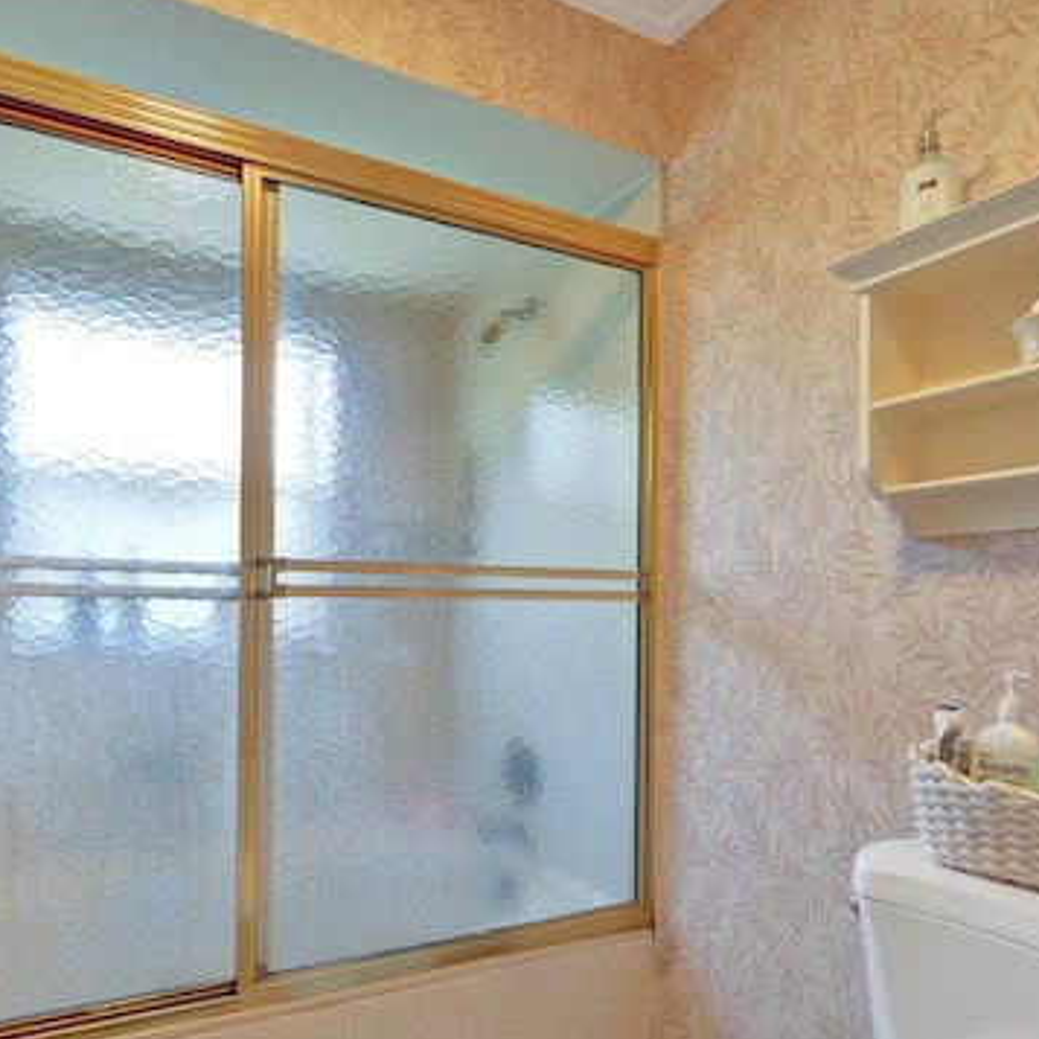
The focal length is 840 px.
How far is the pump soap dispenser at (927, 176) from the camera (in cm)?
117.8
